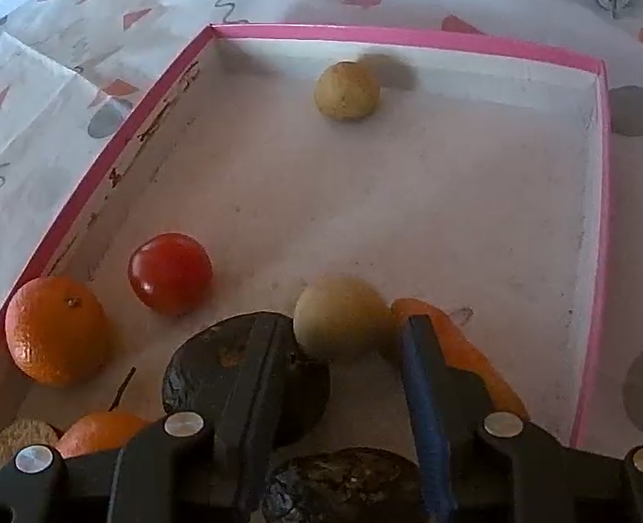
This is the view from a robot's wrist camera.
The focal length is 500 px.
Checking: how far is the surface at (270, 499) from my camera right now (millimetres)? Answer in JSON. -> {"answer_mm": 108}
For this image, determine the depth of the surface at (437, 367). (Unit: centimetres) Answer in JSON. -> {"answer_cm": 10.0}
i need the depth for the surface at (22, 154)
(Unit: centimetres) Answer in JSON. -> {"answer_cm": 26.3}
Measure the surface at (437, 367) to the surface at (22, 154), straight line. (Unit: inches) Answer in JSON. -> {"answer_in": 10.8}
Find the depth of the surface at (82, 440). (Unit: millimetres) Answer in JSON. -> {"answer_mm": 125}
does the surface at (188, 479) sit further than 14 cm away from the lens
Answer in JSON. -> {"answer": false}
